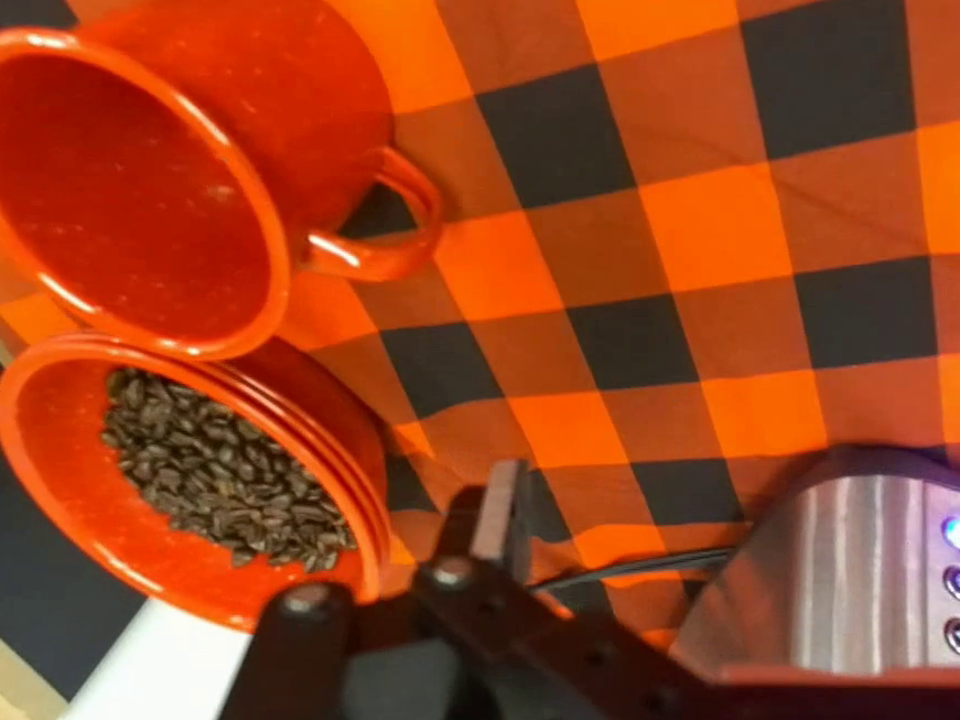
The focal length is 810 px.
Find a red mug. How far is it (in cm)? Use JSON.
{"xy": [171, 152], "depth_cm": 26.6}
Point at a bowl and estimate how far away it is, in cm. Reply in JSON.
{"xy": [269, 384], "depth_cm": 27.6}
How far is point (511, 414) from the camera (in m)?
0.33
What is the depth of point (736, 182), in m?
0.24
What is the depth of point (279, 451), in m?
0.32
